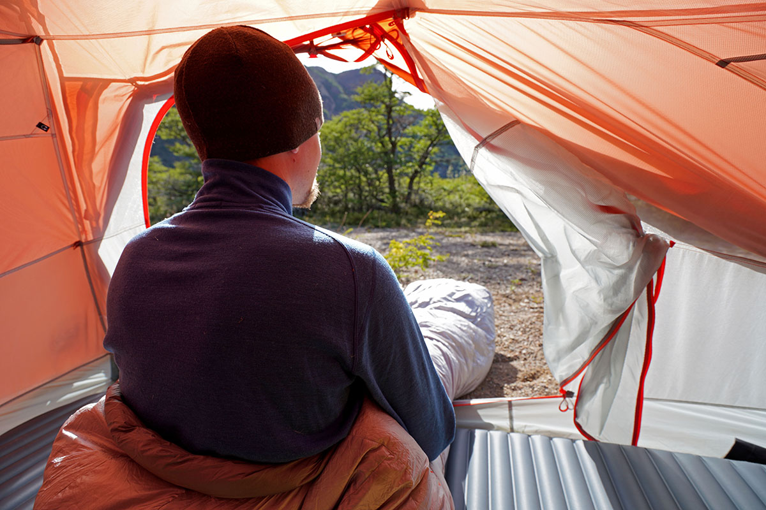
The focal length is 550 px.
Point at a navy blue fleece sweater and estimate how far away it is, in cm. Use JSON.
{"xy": [263, 327], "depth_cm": 78.9}
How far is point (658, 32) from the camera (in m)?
1.092
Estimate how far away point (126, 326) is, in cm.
84.9
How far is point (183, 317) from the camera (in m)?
0.805
